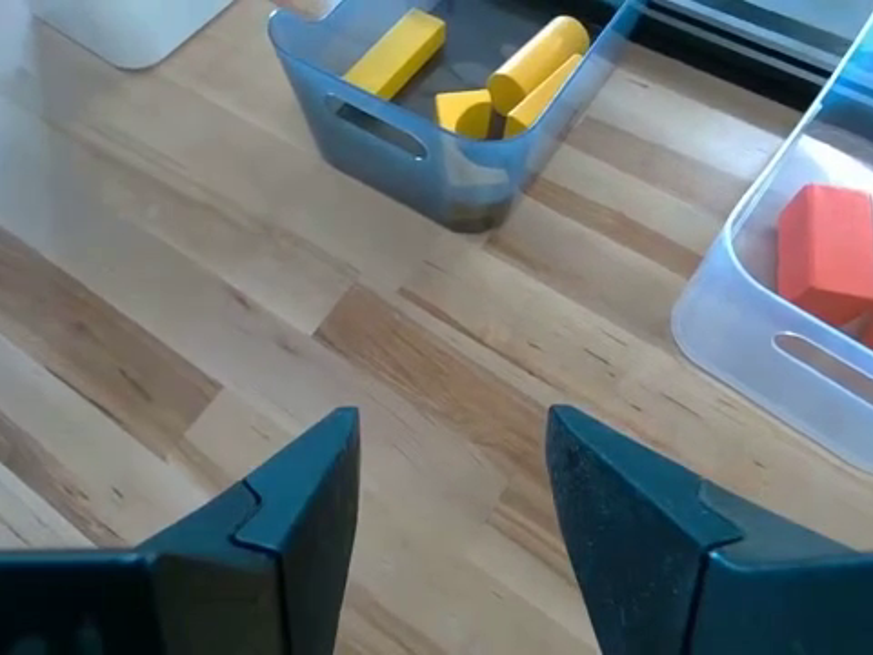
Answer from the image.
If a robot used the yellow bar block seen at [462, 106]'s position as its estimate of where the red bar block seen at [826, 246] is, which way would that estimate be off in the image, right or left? Left.
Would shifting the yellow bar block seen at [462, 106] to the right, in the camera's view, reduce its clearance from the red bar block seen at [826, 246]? Yes.
